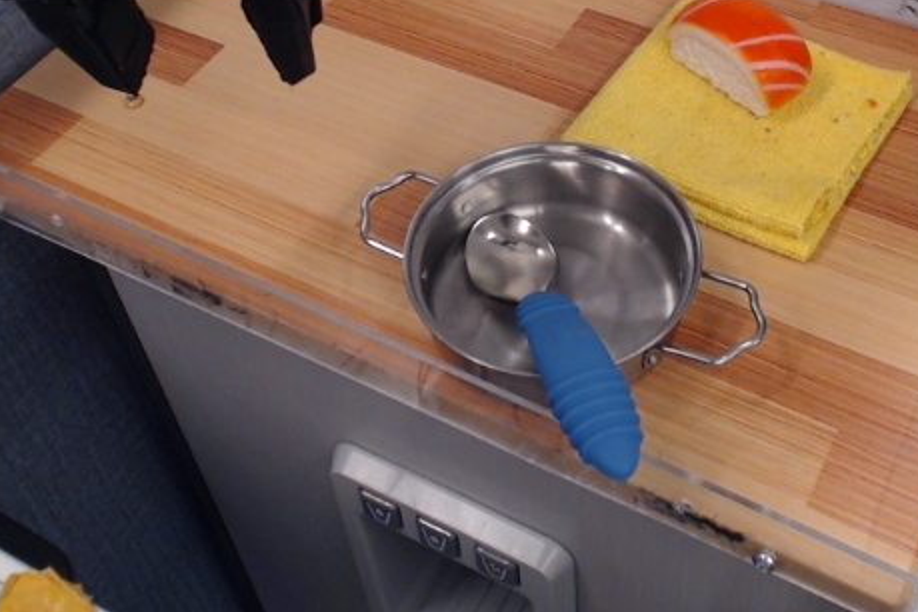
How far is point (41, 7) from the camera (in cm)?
33.7
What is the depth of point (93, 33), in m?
0.352
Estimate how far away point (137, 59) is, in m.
0.379
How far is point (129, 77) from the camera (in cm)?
37.3
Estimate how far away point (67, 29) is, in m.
0.346
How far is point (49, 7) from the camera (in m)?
0.337
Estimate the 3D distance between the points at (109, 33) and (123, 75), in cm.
1.4
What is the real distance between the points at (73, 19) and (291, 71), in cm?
6.2
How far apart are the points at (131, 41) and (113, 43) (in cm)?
1.2
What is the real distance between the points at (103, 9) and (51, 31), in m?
0.018
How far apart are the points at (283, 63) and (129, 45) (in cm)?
5.3
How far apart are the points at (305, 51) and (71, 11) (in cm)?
6.5
